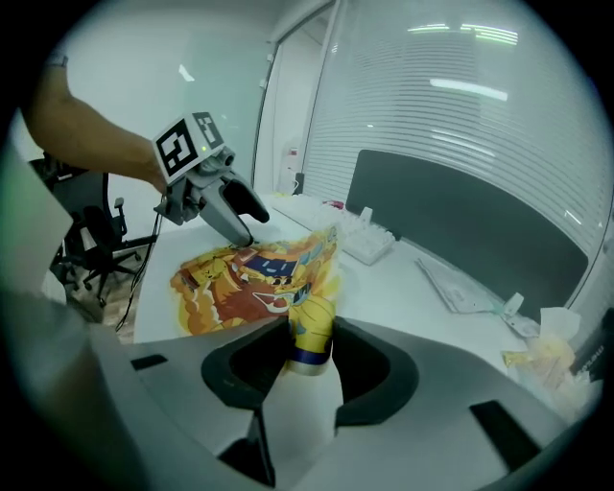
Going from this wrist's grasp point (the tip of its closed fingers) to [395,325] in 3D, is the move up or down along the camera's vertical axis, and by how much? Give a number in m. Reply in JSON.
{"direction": "down", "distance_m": 0.043}

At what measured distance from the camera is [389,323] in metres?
0.149

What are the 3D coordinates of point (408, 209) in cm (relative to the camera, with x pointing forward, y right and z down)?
(38.6, 30.2, -11.3)

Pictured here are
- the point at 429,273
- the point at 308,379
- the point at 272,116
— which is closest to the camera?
the point at 308,379

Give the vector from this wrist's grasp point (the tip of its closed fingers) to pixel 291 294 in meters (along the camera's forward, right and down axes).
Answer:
(0.039, -0.012, -0.002)

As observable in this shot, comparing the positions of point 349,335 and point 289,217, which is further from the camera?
point 289,217

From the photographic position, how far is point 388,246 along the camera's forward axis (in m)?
0.300

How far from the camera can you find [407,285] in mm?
224

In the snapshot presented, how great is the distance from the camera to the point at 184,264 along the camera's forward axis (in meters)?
0.171

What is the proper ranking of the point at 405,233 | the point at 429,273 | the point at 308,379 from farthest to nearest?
the point at 405,233, the point at 429,273, the point at 308,379

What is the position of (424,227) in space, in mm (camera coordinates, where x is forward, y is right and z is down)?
(358, 338, -54)

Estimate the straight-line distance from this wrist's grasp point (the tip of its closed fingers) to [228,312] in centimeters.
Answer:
7.9

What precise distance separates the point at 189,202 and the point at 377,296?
0.303m

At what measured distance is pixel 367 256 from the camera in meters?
0.251

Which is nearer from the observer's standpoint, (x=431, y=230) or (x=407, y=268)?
(x=407, y=268)

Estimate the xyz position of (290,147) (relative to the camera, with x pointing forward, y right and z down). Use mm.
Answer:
(1740, -263, -1353)

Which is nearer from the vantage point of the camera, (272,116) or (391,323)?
(391,323)

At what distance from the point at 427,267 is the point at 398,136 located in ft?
1.409

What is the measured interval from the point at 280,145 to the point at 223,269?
81.35 inches

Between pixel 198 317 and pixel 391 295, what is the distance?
0.246 m

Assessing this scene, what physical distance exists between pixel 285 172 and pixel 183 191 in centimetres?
201.3

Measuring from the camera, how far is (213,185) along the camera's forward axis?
0.165 metres

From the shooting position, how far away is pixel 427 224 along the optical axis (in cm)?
35.0

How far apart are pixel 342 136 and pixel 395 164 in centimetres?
29.9

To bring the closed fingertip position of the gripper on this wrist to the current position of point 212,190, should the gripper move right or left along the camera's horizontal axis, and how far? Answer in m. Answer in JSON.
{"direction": "left", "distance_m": 0.119}

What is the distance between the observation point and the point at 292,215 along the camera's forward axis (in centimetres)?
38.7

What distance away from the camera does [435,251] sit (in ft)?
1.131
